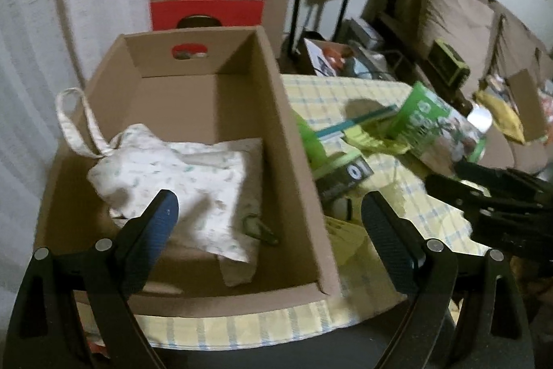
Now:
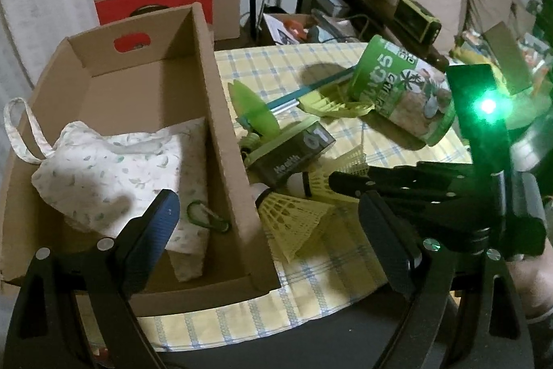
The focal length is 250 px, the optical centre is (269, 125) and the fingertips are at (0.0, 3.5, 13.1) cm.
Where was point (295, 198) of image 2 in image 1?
[340, 221]
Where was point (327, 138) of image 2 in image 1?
[367, 171]
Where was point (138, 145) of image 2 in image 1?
[198, 155]
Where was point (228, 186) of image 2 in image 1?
[303, 205]
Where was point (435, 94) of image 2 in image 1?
[462, 141]
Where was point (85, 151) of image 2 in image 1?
[153, 156]
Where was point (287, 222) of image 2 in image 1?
[334, 241]
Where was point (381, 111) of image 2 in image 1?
[413, 151]
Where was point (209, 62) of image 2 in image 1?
[278, 87]
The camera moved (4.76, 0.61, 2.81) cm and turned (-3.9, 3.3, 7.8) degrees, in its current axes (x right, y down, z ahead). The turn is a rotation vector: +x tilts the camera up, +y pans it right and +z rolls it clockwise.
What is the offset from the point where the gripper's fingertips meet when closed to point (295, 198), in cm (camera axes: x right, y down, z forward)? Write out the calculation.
Same point in image 1: (340, 221)
Lens distortion: too large to triangulate
Depth by eye ≈ 21.6 cm
Right of the camera ≈ 2.4 cm
Down from the camera ≈ 6.6 cm
Offset = (right, down, depth) - fingertips = (2.4, 6.6, 21.6) - (0.0, 3.5, 13.1) = (2.4, 3.1, 8.5) cm
Would closing now pinch that exact spot? no
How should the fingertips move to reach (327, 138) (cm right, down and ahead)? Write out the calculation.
Same point in image 1: (367, 171)
Lens distortion: too large to triangulate
Depth by eye ≈ 27.8 cm
Right of the camera ≈ 6.6 cm
Down from the camera ≈ 1.5 cm
Offset = (right, down, depth) - fingertips = (6.6, 1.5, 27.8) - (0.0, 3.5, 13.1) = (6.6, -2.0, 14.7) cm
Would closing now pinch that exact spot? no
